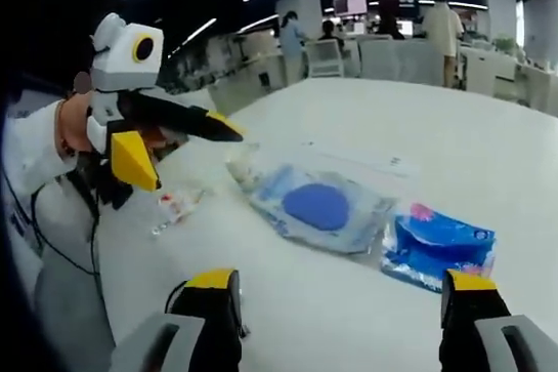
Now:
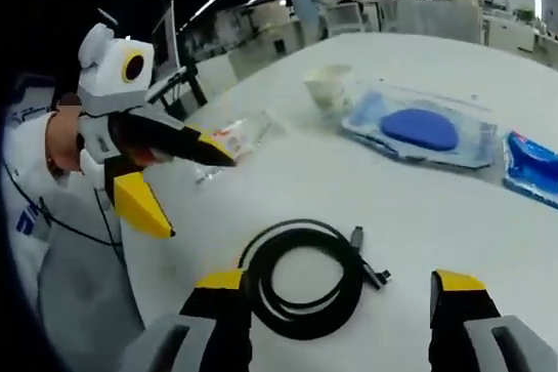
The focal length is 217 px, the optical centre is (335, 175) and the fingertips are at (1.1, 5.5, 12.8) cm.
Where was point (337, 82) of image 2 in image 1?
[245, 163]
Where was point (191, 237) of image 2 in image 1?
[144, 278]
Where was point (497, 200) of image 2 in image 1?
[370, 286]
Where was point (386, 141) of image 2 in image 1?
[281, 219]
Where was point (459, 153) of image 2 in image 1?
[339, 235]
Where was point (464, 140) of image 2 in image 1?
[353, 220]
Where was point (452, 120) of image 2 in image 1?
[349, 197]
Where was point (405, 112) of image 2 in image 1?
[308, 187]
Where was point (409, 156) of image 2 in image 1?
[293, 236]
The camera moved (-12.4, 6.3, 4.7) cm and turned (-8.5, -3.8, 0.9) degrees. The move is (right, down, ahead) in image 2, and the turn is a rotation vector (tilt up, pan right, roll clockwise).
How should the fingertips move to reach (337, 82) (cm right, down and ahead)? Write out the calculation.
Match in image 1: (245, 163)
Lens distortion: too large to triangulate
Estimated depth ≈ 27.9 cm
Right of the camera ≈ 0.3 cm
Down from the camera ≈ -12.8 cm
Offset = (right, down, depth) - fingertips = (0.3, -12.8, 27.9) - (1.1, 5.5, 12.8) = (-0.8, -18.3, 15.1) cm
Between the fingers? no
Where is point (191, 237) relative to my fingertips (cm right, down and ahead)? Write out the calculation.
Match in image 1: (144, 278)
Lens distortion: too large to triangulate
Estimated depth ≈ 22.9 cm
Right of the camera ≈ -18.6 cm
Down from the camera ≈ 8.0 cm
Offset = (right, down, depth) - fingertips = (-18.6, 8.0, 22.9) - (1.1, 5.5, 12.8) = (-19.7, 2.5, 10.1) cm
Between the fingers? no
